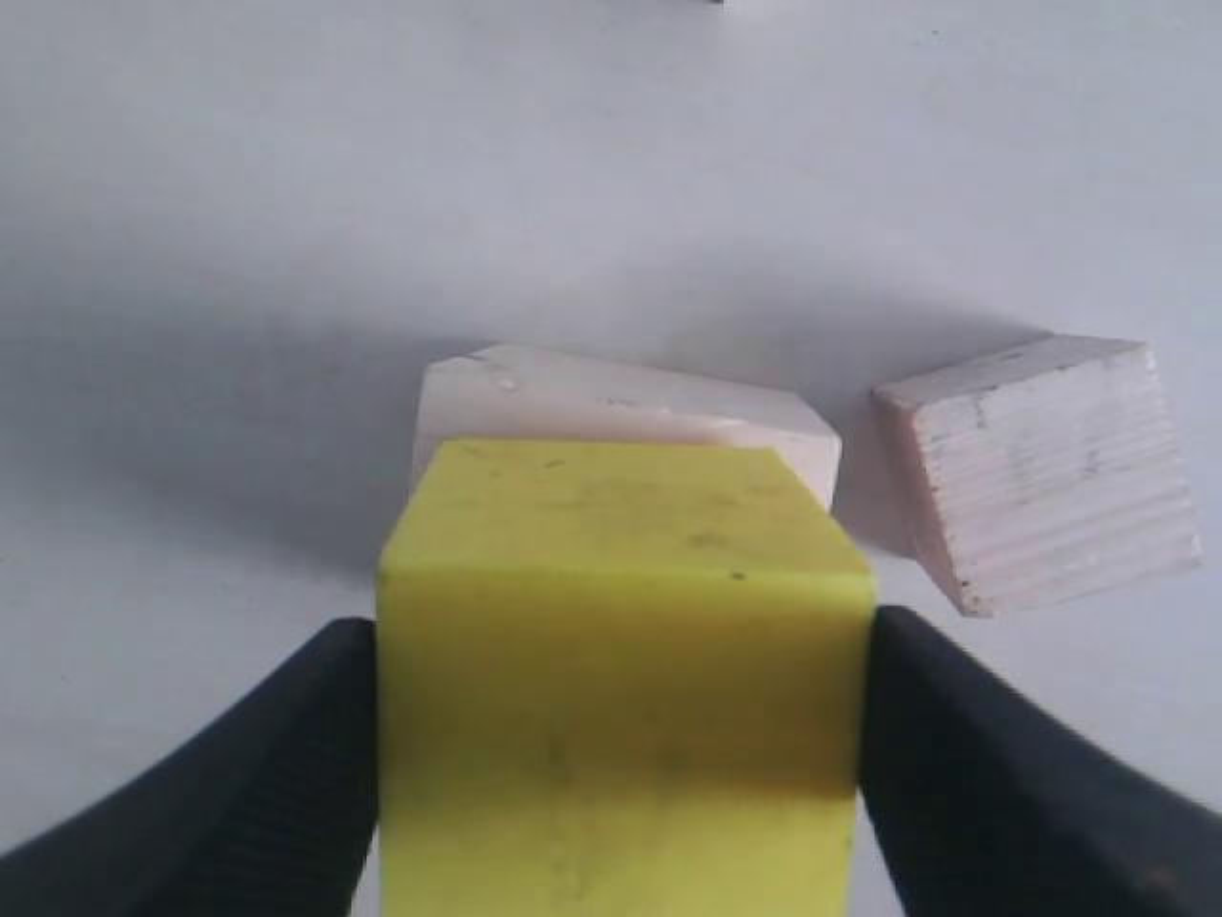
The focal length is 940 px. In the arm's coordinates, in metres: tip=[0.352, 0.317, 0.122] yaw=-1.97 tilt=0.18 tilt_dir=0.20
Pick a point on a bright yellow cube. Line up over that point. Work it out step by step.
Bright yellow cube: pixel (625, 629)
Going straight down, the gripper lands at: (620, 684)
Error right in the picture ≈ 0.001 m
Error up in the picture ≈ 0.013 m
Picture right, in the arm's axes = (cos(yaw), sin(yaw)) = (cos(-1.97), sin(-1.97)) = (-0.389, -0.921)
Picture up, in the arm's axes = (-sin(yaw), cos(yaw)) = (0.921, -0.389)
Move = error right · picture right + error up · picture up = 0.001 · (-0.389, -0.921) + 0.013 · (0.921, -0.389) = (0.012, -0.006) m
New position = tip + move = (0.352, 0.317) + (0.012, -0.006) = (0.364, 0.311) m
Length of the move = √(0.012² + (-0.006)²) = 0.013 m
Lined up already (within 0.02 m)? 0.013 < 0.02, so yes
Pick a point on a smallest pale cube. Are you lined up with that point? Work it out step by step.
Smallest pale cube: pixel (1037, 463)
Going straight down, the gripper lands at: (620, 684)
Error right in the picture ≈ 0.081 m
Error up in the picture ≈ 0.009 m
Picture right, in the arm's axes = (cos(yaw), sin(yaw)) = (cos(-1.97), sin(-1.97)) = (-0.389, -0.921)
Picture up, in the arm's axes = (-sin(yaw), cos(yaw)) = (0.921, -0.389)
Move = error right · picture right + error up · picture up = 0.081 · (-0.389, -0.921) + 0.009 · (0.921, -0.389) = (-0.023, -0.078) m
New position = tip + move = (0.352, 0.317) + (-0.023, -0.078) = (0.329, 0.239) m
Length of the move = √((-0.023)² + (-0.078)²) = 0.081 m
Lined up (within 0.02 m)? 0.081 ≥ 0.02, so no
